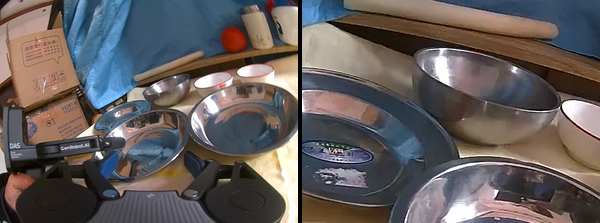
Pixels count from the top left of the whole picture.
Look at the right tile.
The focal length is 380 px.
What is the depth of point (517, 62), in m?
0.382
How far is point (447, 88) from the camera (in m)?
0.260
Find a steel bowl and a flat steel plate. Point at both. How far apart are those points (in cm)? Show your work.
Steel bowl: pixel (482, 102), depth ≈ 25.4 cm
Flat steel plate: pixel (331, 143), depth ≈ 25.0 cm
Offset across the image ≈ 10.7 cm
Depth offset = 25.4 - 25.0 = 0.4 cm
Distance = √(offset across the image² + depth offset²) = √(10.7² + 0.4²) = 10.7 cm
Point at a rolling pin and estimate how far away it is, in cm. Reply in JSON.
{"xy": [447, 11], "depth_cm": 34.2}
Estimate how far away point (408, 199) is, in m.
0.174
